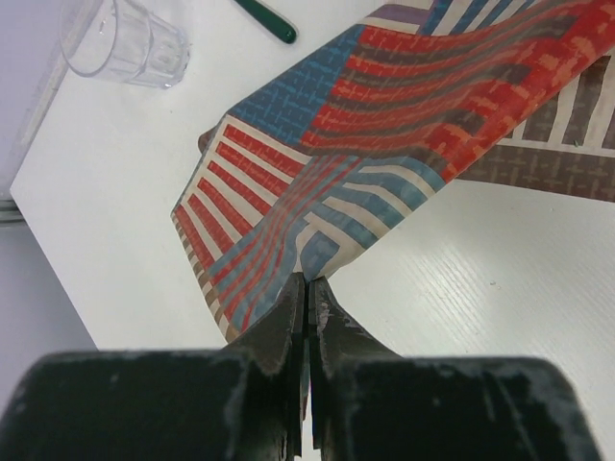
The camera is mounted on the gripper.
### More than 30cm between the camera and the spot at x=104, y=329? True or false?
True.

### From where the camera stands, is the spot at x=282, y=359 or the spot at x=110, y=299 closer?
The spot at x=282, y=359 is nearer the lens.

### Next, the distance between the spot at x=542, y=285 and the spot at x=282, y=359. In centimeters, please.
Around 25.9cm.

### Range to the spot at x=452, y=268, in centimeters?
Around 29.0cm.

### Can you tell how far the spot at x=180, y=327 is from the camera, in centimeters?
The spot at x=180, y=327 sits about 43.8cm away.

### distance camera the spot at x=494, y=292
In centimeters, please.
Around 27.8cm.

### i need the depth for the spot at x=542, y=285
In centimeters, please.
26.4cm from the camera.

